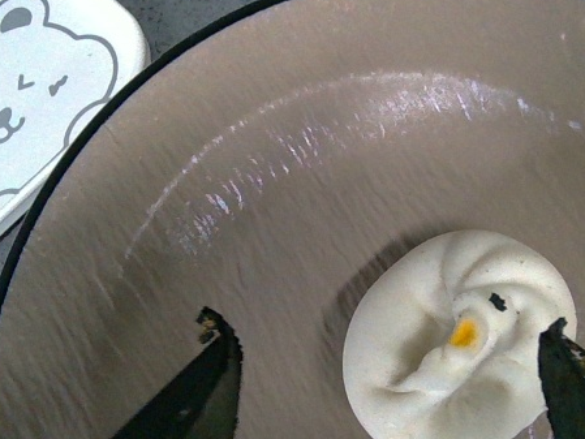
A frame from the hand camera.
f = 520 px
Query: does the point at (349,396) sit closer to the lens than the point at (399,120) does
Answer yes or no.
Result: yes
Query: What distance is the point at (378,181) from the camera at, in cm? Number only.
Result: 16.3
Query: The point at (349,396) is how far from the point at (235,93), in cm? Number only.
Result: 9.7
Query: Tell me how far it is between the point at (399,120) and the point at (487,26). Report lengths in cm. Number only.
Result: 3.7
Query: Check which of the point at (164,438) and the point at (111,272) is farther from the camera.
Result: point at (111,272)
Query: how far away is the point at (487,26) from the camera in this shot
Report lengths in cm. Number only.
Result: 14.5
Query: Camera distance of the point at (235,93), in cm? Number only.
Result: 16.5
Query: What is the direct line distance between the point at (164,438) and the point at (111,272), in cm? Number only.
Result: 9.7
